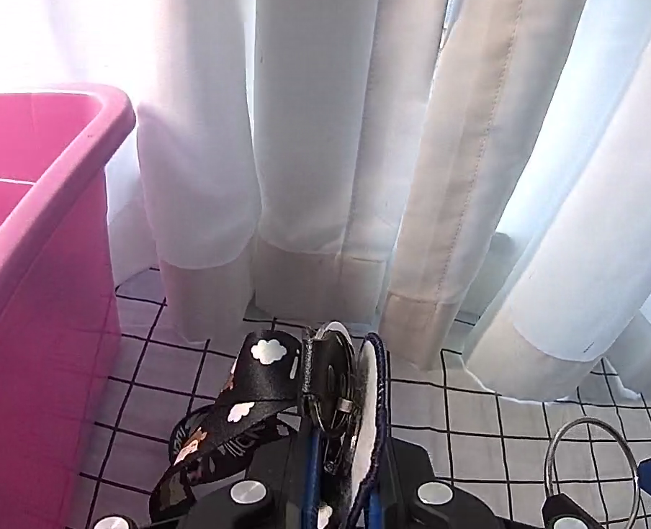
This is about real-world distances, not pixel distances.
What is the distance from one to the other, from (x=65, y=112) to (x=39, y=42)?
0.053 m

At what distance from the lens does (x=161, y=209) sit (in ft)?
0.864

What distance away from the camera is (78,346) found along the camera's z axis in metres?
0.217

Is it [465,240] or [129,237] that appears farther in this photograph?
[129,237]

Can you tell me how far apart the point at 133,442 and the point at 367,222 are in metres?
0.214

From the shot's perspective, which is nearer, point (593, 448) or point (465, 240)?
point (465, 240)

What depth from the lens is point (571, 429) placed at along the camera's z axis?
0.319 metres

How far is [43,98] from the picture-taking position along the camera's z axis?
207 mm

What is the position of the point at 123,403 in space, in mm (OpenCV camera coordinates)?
(-142, 94, 274)

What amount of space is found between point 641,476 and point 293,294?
272 mm

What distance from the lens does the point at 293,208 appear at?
29.0 centimetres

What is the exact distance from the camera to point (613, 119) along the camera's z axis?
21.1cm

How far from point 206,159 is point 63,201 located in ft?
0.363

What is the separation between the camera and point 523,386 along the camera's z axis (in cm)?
31.6

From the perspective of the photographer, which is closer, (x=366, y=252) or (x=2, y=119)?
(x=2, y=119)

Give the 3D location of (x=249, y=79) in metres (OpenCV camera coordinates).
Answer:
(-0.043, -0.105, 0.232)

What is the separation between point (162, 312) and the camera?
1.113ft

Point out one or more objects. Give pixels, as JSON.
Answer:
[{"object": "black lanyard", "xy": [226, 427]}]
